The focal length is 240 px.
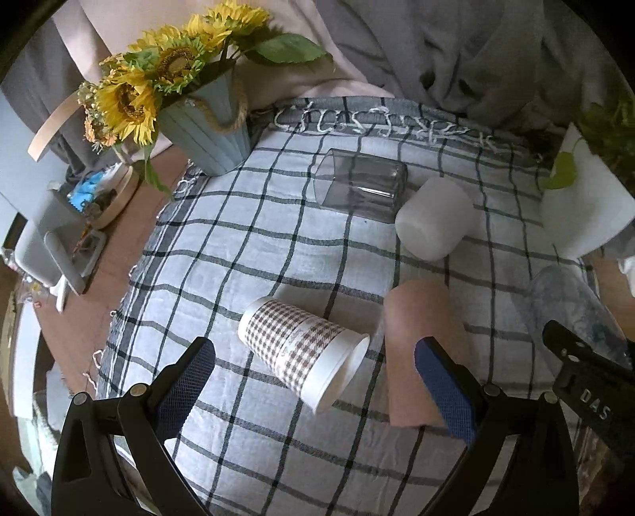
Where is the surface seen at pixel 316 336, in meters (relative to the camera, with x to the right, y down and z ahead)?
(0.001, 0.047, 0.166)

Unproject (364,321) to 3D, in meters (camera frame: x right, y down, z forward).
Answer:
(0.047, 0.049, 0.223)

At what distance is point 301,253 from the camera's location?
26.8cm

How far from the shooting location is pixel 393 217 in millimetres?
253

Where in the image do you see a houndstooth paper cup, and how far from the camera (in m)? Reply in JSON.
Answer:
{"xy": [303, 351], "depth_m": 0.160}

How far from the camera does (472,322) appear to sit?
0.202 meters

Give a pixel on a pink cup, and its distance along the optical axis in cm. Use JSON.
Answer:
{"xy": [418, 314], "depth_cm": 16.3}

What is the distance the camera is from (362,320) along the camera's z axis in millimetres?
224

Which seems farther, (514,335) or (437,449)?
(514,335)

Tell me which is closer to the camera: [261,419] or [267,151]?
[261,419]

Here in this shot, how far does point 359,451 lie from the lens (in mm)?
170

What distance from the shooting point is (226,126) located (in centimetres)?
28.3

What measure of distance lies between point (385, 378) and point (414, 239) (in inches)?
5.14

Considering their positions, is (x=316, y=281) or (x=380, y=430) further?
(x=316, y=281)

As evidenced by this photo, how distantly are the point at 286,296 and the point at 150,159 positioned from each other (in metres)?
0.558

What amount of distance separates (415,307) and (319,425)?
13.3cm

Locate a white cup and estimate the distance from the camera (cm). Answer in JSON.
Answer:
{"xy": [434, 218], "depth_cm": 19.5}

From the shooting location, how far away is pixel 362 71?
31.8 cm

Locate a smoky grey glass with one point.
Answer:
(358, 190)

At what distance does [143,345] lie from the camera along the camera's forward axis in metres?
0.249

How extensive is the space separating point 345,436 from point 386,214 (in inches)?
8.97
